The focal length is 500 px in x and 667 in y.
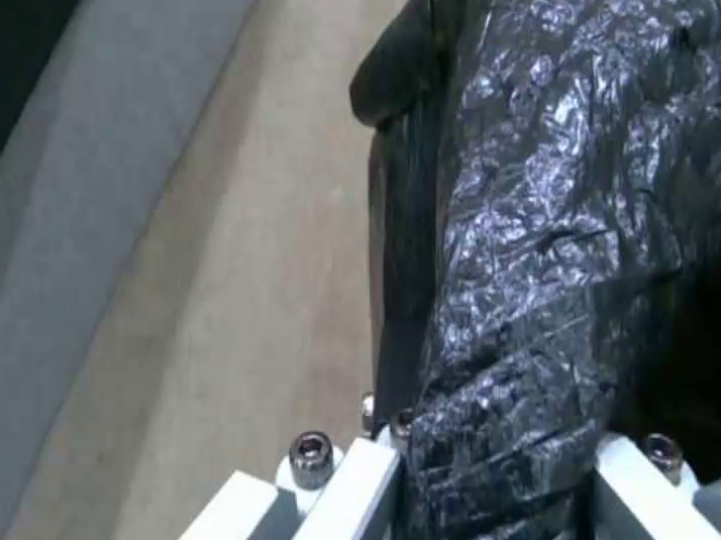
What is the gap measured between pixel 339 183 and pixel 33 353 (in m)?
0.309

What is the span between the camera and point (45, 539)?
46.3cm

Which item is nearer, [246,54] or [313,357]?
[313,357]

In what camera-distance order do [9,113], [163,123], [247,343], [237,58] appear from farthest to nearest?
[237,58], [163,123], [247,343], [9,113]

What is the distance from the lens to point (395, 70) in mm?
145

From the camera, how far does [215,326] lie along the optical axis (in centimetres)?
51.2

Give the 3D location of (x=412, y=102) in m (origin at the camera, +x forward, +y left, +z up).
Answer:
(0.142, -0.015, 0.036)

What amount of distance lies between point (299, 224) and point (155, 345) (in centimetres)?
17.2

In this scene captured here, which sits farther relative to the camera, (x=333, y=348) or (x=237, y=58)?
(x=237, y=58)

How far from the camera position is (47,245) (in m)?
0.458

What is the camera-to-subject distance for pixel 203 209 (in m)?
0.573

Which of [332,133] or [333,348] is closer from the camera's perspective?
[333,348]

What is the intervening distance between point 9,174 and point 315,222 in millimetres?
257

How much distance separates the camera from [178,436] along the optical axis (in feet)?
1.559

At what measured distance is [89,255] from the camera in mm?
507

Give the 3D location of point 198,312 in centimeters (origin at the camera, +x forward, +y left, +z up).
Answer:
(52.3, 16.4, -3.3)

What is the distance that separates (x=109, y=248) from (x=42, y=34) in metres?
0.193

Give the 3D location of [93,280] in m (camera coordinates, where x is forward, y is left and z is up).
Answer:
(0.520, 0.265, -0.008)

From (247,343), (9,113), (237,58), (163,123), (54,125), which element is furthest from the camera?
(237,58)

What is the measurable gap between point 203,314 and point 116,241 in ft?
0.360

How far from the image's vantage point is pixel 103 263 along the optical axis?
20.84 inches

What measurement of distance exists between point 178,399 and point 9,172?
7.67 inches

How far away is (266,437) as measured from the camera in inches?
17.97
